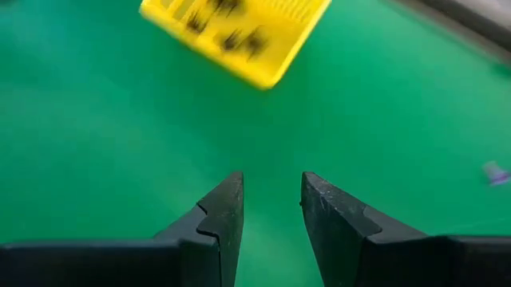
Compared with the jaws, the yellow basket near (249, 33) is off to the left.
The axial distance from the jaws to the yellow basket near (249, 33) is 22 centimeters.
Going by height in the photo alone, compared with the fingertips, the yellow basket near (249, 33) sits higher.
